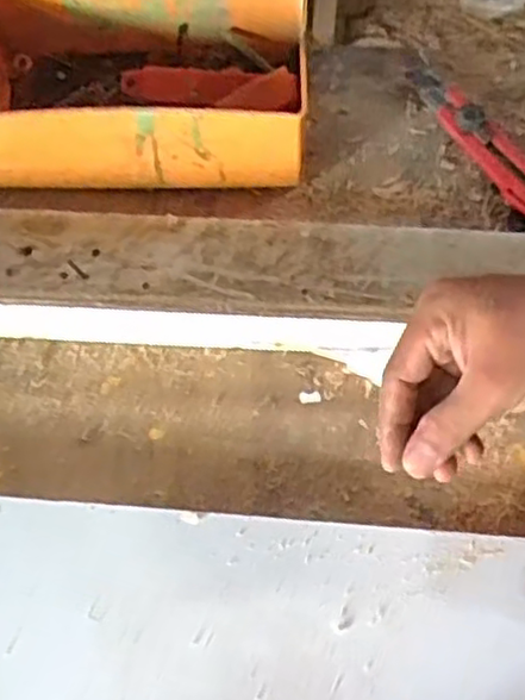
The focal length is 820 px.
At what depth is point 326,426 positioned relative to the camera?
21.20 inches

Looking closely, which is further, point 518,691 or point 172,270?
point 172,270

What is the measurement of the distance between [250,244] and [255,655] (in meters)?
0.276

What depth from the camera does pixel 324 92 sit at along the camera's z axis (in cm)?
65.3

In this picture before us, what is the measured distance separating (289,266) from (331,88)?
0.563 ft

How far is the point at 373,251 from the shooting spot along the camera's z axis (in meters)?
0.569

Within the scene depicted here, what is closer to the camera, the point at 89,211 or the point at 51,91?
the point at 89,211

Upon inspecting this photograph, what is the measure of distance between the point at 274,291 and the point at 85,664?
26.5 centimetres

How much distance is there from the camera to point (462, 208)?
60.1 centimetres

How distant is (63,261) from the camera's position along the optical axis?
589 millimetres

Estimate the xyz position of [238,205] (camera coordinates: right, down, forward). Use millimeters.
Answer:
(-17, -107, 620)

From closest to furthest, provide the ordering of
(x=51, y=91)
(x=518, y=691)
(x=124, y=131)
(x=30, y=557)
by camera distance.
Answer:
(x=518, y=691)
(x=30, y=557)
(x=124, y=131)
(x=51, y=91)

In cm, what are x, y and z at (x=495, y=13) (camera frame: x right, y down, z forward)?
(50.1, -71.8, 175.9)

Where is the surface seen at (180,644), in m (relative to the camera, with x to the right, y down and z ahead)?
(-0.047, 0.170, 0.469)

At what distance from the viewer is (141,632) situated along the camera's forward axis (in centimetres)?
47.3

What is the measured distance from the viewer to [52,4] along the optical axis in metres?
0.622

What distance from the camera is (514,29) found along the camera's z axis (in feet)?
5.780

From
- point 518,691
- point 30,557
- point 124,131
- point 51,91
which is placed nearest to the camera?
point 518,691

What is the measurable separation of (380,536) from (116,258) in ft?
0.864

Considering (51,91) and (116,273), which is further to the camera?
(51,91)

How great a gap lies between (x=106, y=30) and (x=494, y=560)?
47.4 centimetres

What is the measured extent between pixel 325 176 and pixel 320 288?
0.105 meters

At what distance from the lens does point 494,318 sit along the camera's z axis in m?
0.403
